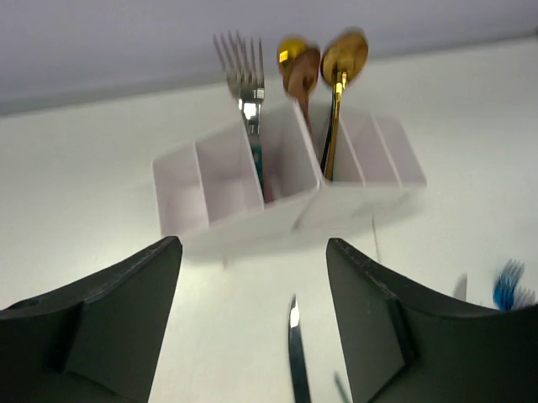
### As seen in the frame, on which horizontal side of the fingertips is the gold spoon at (345, 54)?
right

### Tell me: which way should the gripper move sideways to line up with the silver fork at (242, 75), left or right?
left

### From the camera's view, is the copper spoon at (302, 70) to the left of my hand?
no

### To put the copper spoon at (302, 70) at the organiser box at (228, 180), which way in the frame must it move? Answer with up or down.
down

### As the picture shows it, must the organiser box at (228, 180) be moved right or left so that it lines up with the unmoving gripper?
right

